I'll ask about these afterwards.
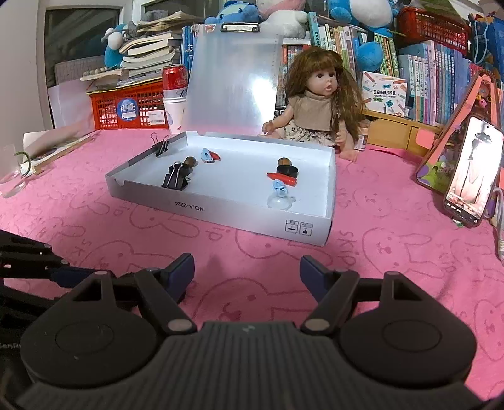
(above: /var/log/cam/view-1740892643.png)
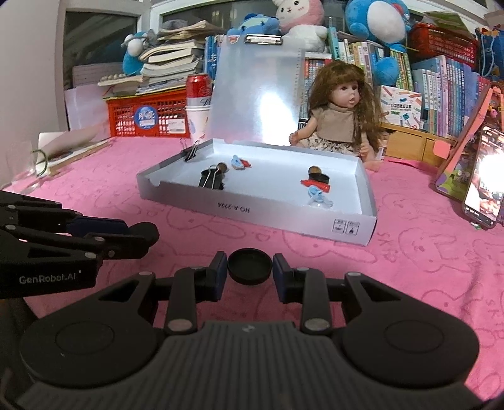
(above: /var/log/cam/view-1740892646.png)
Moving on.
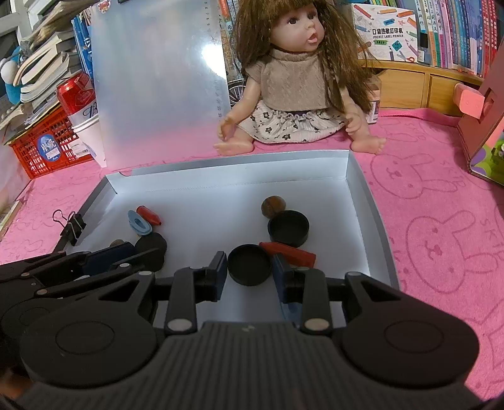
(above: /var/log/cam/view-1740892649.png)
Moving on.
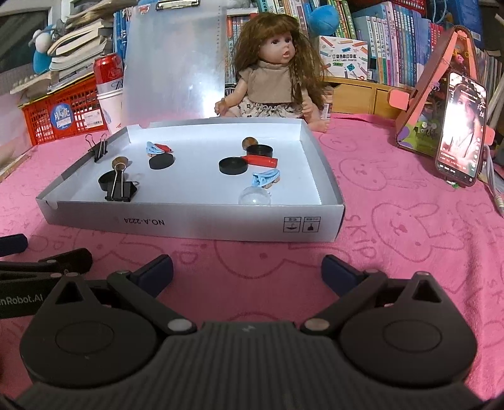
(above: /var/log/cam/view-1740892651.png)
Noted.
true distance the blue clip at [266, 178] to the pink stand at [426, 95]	31 centimetres
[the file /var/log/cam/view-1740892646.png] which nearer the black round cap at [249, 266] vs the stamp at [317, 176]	The black round cap
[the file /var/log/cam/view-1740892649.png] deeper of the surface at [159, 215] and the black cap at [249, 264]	The surface at [159, 215]
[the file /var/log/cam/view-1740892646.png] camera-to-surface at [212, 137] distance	56 centimetres
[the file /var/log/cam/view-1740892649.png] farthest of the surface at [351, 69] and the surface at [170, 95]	The surface at [170, 95]
